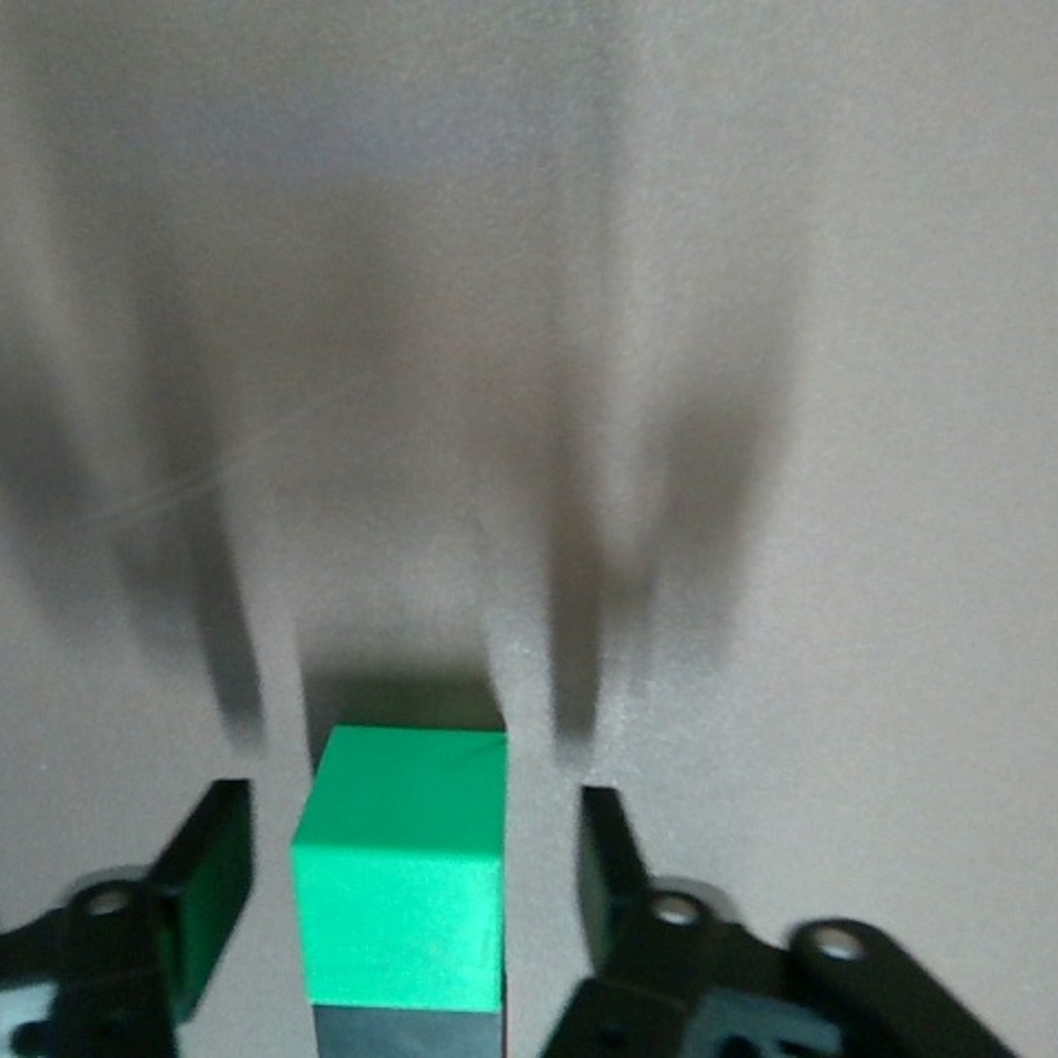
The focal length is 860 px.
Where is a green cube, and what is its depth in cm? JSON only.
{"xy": [400, 838], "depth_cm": 13.6}
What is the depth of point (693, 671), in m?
0.157
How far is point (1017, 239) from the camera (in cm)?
12.3
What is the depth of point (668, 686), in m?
0.159
